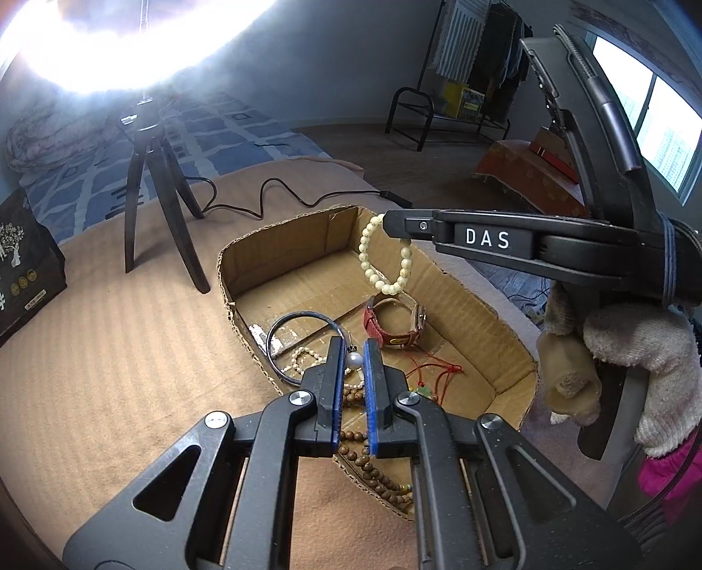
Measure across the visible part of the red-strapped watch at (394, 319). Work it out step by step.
Real size ≈ 5.7 cm
Edges: (363, 317), (425, 322)
Apparent size = √((425 − 363)² + (322 − 317)²) = 62 px
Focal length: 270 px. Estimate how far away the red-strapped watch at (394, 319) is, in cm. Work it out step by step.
Depth = focal length × real size / apparent size = 270 × 5.7 / 62 = 24.8 cm
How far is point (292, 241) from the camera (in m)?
0.267
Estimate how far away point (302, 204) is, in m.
0.383
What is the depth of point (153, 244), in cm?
28.2
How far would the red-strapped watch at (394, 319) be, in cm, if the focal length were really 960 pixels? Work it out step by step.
Depth = focal length × real size / apparent size = 960 × 5.7 / 62 = 88.3 cm
